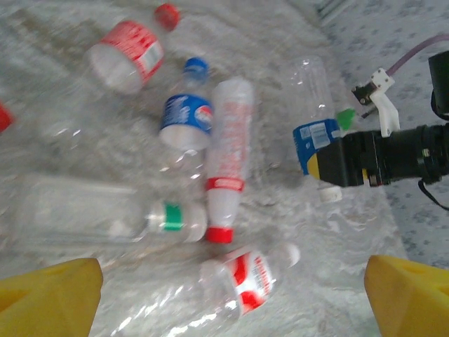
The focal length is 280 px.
[request] When the blue-labelled bottle at <186, 128> is moved to the red cap at <215, 234>, is the motion up or down in the image?
[a] down
[b] up
[reply] [a]
[request] Compared with 0.03 m, is the blue-labelled bottle at <186, 128> narrower?
[a] Yes
[b] No
[reply] [b]
